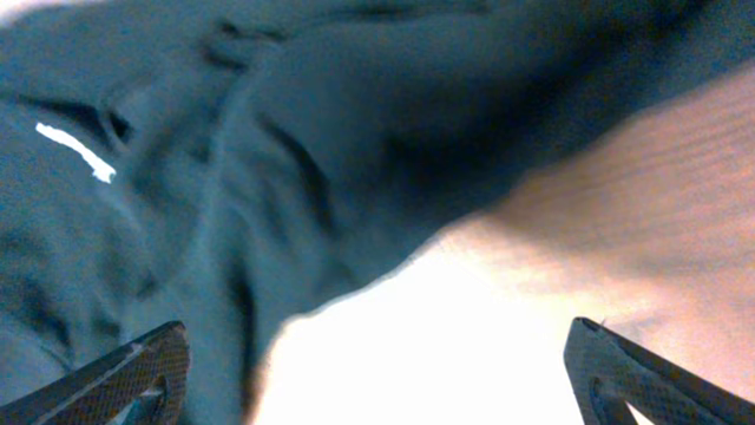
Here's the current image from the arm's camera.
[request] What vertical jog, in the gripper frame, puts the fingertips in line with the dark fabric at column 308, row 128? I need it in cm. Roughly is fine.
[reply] up: 3 cm
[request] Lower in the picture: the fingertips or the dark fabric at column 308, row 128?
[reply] the fingertips
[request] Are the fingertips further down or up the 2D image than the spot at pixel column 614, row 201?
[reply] down
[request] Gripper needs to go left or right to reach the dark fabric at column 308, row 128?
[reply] left
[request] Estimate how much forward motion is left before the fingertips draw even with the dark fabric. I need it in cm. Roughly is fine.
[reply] 12 cm
